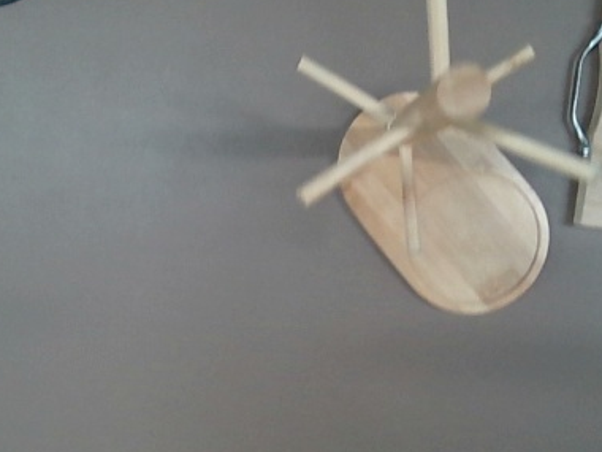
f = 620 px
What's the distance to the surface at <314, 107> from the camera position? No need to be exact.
approximately 56cm
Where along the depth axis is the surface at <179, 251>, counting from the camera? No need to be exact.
approximately 57cm
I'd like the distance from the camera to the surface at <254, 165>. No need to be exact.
approximately 57cm
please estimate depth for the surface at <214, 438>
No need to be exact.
approximately 58cm
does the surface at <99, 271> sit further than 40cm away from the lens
yes
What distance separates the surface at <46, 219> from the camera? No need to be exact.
approximately 57cm
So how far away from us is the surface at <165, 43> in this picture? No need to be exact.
approximately 56cm
